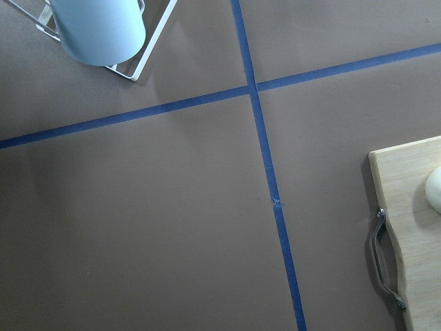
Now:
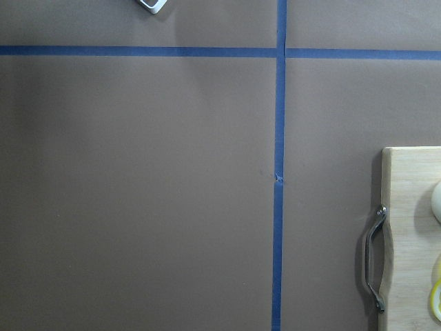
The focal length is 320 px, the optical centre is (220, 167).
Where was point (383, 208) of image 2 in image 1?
[381, 210]
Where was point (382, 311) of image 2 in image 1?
[404, 309]
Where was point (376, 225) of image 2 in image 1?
[378, 227]
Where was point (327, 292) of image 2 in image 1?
[347, 299]
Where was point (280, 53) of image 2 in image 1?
[252, 89]
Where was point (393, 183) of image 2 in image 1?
[384, 184]
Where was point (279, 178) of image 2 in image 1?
[276, 201]
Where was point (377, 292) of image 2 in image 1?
[396, 292]
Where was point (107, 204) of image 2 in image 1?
[127, 255]
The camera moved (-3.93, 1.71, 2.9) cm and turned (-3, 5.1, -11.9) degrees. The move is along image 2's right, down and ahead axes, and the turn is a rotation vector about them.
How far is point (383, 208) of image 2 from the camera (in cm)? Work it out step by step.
In image 1: (381, 210)
Lens distortion: small
With the camera's turn undone = (381, 210) rotated by (3, -5.1, 11.9) degrees = (336, 220)
Disparity in x = 336 - 383 = -47 px
Pixels from centre = 336 - 220 = 116 px
Depth = (focal length · move right - pixels from centre · move ahead) / disparity = (320 · (-3.93) - 116 · 2.9) / (-47) = (-1257.6 - 336.4) / (-47) = -1594 / (-47) = 33.9 cm
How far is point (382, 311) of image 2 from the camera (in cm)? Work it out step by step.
In image 1: (404, 309)
Lens distortion: small
With the camera's turn undone = (404, 309) rotated by (3, -5.1, 11.9) degrees = (335, 314)
Disparity in x = 335 - 382 = -47 px
Pixels from centre = 335 - 220 = 115 px
Depth = (focal length · move right - pixels from centre · move ahead) / disparity = (320 · (-3.93) - 115 · 2.9) / (-47) = (-1257.6 - 333.5) / (-47) = -1591.1 / (-47) = 33.9 cm
